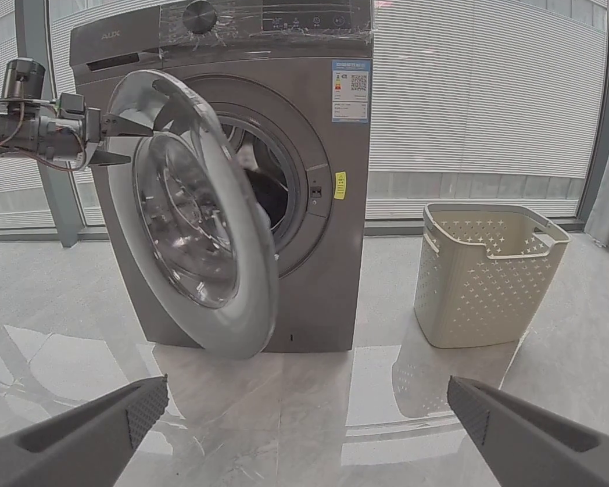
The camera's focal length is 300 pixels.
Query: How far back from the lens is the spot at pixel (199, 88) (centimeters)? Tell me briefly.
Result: The depth of the spot at pixel (199, 88) is 49 cm.
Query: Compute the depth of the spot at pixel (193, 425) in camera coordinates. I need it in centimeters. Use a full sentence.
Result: The distance between the lens and the spot at pixel (193, 425) is 61 cm.
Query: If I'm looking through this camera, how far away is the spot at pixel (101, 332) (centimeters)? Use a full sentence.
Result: The distance between the lens and the spot at pixel (101, 332) is 84 cm.
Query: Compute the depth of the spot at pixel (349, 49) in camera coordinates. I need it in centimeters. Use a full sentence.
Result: From where the picture was taken, the spot at pixel (349, 49) is about 45 cm away.
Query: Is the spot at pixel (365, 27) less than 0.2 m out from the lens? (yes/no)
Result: no
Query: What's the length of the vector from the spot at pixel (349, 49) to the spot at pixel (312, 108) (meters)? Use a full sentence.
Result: The direct distance between the spot at pixel (349, 49) and the spot at pixel (312, 108) works out to 0.12 m.
